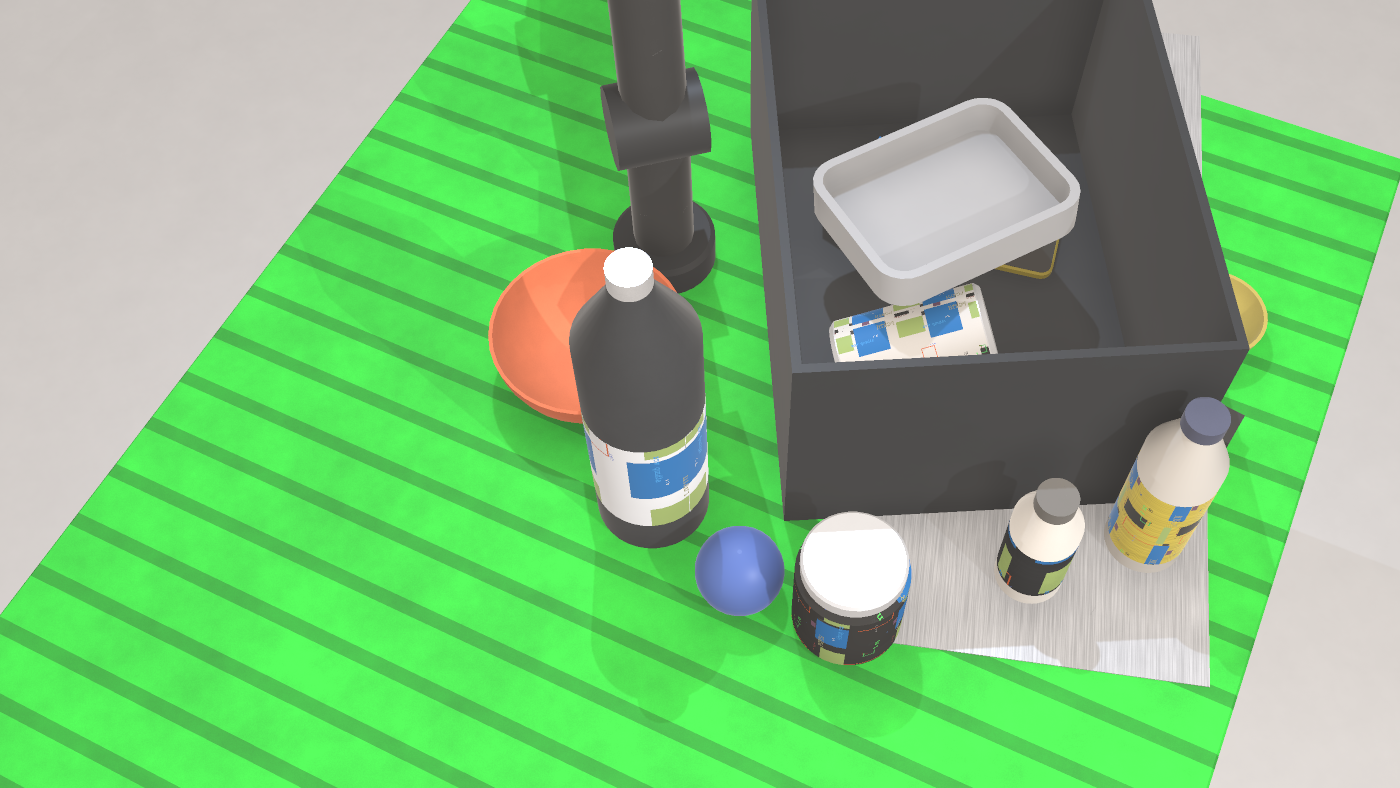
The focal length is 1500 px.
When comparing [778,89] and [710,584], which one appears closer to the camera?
[710,584]

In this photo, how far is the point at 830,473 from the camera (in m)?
1.103

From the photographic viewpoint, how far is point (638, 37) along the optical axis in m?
1.053

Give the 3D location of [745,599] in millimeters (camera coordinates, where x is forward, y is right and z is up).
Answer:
(1084, 33, -149)

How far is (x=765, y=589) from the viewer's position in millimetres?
1086

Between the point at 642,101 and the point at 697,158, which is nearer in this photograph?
the point at 642,101

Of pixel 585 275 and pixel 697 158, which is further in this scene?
pixel 697 158

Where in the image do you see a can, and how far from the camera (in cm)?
(917,329), 115.6 cm

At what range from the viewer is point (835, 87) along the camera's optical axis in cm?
132.2

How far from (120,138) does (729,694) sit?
161.2 cm

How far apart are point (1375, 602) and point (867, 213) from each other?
3.419 feet

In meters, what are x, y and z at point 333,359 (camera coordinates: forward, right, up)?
(1.255, -0.307, 0.029)

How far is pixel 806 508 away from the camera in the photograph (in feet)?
3.776

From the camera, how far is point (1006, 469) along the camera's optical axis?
3.645ft

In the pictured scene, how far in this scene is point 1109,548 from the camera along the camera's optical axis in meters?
1.146

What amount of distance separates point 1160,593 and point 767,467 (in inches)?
12.36

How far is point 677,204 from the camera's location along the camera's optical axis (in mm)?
1205

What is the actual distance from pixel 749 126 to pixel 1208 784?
27.01 inches
